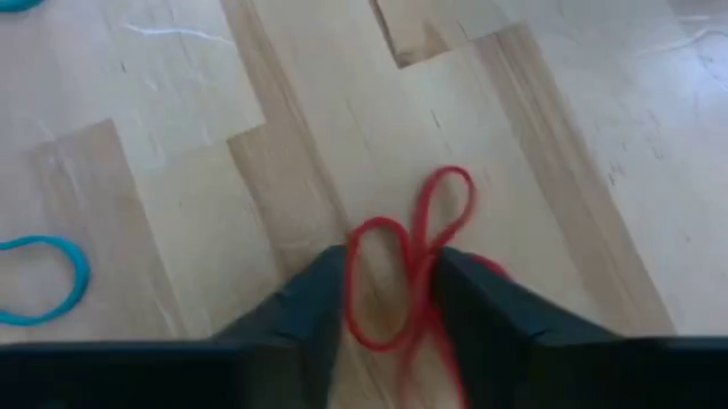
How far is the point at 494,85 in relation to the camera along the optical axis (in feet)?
0.320

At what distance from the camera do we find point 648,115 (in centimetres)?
9.8

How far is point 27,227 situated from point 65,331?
27mm

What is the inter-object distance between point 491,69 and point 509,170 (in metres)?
0.027

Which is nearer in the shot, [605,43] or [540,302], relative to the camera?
[540,302]

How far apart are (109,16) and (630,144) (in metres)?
0.141

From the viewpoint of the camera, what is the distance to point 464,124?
9.7 centimetres

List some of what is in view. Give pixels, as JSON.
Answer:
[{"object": "twisted thin red rubber band", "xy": [408, 278]}]

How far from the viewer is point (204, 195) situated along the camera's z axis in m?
0.093

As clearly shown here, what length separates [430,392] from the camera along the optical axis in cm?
9.3

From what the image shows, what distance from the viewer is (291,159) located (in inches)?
3.73

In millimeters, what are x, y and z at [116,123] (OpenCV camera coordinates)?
(-63, -20, 94)

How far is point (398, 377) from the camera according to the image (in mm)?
93

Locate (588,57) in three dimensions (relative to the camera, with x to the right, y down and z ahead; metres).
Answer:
(0.061, -0.039, 0.099)

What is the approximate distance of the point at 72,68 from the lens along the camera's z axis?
9.4 cm

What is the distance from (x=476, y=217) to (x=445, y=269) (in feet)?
0.052

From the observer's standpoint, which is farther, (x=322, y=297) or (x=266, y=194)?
(x=266, y=194)
